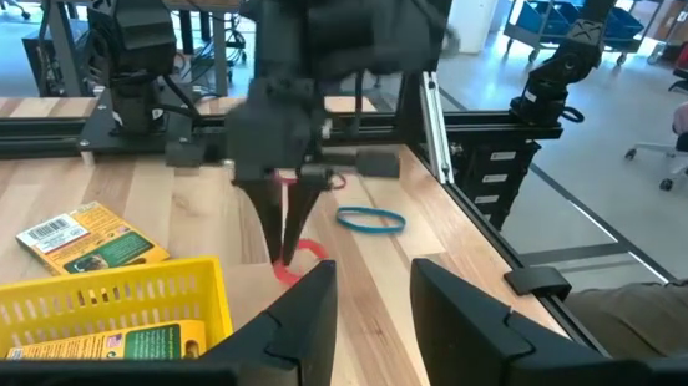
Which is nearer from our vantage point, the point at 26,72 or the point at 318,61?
the point at 318,61

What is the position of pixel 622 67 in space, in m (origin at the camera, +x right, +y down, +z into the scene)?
(3.296, -1.481, 4.799)

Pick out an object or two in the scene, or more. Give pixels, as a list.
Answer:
- blue rubber band (369, 219)

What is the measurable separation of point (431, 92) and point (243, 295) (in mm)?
363

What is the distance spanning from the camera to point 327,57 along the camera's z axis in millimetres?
277

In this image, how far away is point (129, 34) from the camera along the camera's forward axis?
41.2 centimetres

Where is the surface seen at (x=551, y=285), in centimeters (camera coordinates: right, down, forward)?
(19.0, 8.5, 36.6)

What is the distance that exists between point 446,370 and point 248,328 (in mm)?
41

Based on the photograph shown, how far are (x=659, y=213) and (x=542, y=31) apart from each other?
2.387 m

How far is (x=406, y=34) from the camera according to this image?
10.63 inches

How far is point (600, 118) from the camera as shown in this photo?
10.887 ft

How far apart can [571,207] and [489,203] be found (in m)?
1.731

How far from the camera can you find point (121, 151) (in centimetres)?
47.9

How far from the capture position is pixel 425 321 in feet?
0.299

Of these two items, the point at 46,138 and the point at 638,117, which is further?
the point at 638,117

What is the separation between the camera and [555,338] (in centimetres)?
6.4

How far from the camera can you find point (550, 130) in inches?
26.05

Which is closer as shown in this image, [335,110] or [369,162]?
[369,162]
